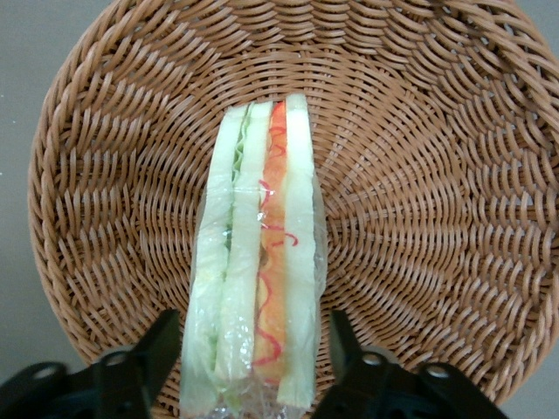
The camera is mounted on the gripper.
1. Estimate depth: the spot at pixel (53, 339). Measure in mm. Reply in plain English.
Somewhere near 266 mm.
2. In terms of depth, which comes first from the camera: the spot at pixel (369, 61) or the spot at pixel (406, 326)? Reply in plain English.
The spot at pixel (369, 61), I think.
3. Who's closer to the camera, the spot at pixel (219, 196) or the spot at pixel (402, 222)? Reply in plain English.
The spot at pixel (219, 196) is the nearer one.
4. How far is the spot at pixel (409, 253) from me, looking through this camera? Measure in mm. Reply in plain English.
Depth: 211 mm.
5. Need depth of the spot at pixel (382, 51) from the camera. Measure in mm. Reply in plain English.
Depth: 187 mm.
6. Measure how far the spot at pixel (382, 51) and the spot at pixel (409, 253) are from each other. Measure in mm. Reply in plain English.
Looks like 120 mm.
